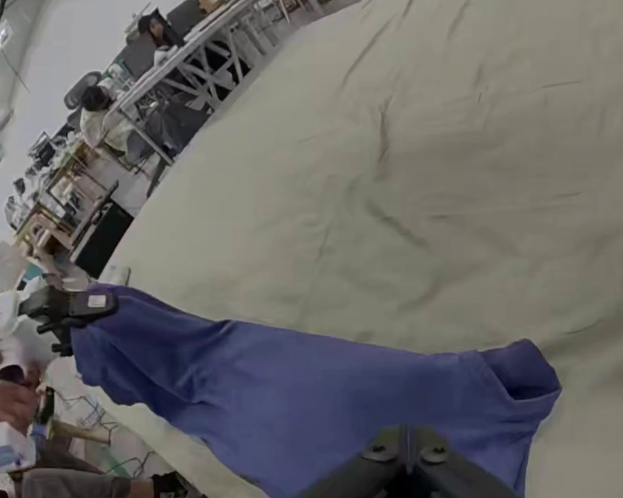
- depth order the spot at (x=505, y=172) vs the spot at (x=189, y=215) - farther: the spot at (x=189, y=215)
- viewer distance to the spot at (x=189, y=213): 872 millimeters
- the spot at (x=481, y=157) observed depth: 421 millimeters
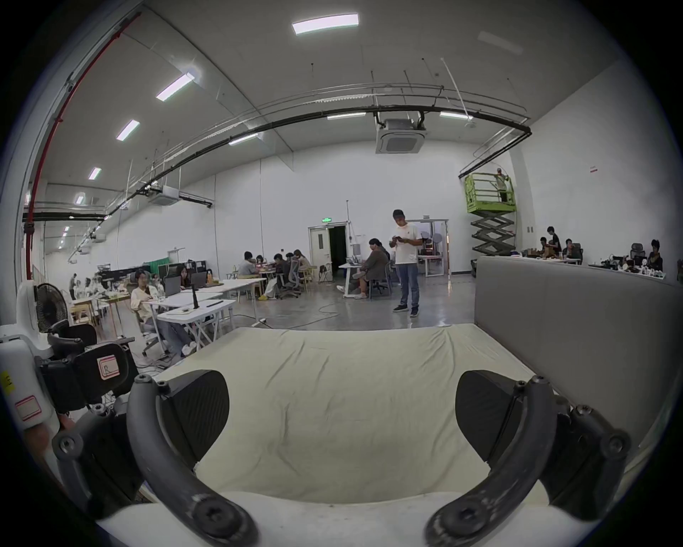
- depth order the spot at (x=273, y=189) vs the spot at (x=463, y=173) - farther: the spot at (x=273, y=189)
- viewer distance to the spot at (x=481, y=286): 1201 millimeters
- the spot at (x=271, y=305) observed depth: 4469 millimeters
